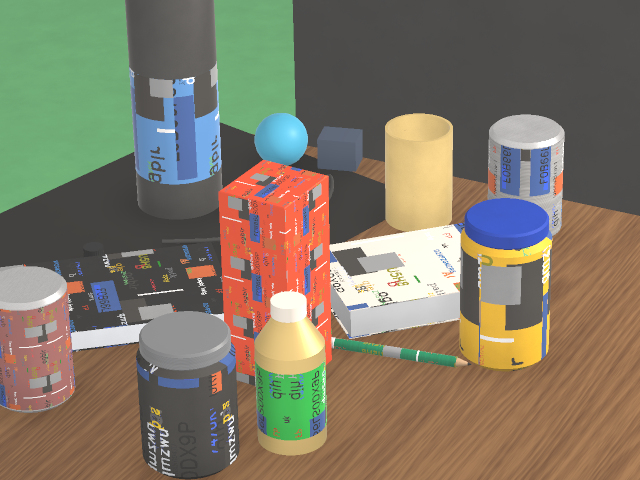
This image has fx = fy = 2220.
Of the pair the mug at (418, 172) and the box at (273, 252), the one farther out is the mug.
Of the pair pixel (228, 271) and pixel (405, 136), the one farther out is pixel (405, 136).
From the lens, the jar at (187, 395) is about 180cm away.
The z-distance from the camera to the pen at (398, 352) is 201cm.
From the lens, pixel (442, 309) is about 206cm away.
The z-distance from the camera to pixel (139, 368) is 182cm.
